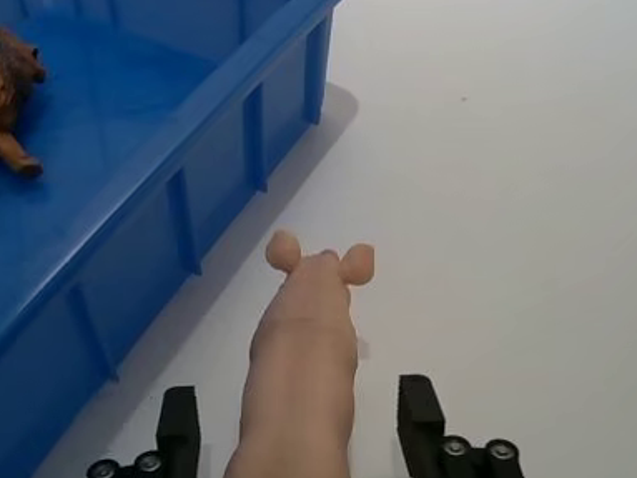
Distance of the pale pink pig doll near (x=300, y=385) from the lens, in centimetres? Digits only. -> 15.4
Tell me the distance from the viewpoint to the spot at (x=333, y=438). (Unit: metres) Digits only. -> 0.149
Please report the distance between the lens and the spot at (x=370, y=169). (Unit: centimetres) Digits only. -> 28.4
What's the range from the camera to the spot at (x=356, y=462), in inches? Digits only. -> 7.8
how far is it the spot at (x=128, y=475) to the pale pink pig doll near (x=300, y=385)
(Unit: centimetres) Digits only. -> 4.3
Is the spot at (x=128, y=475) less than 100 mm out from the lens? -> nope
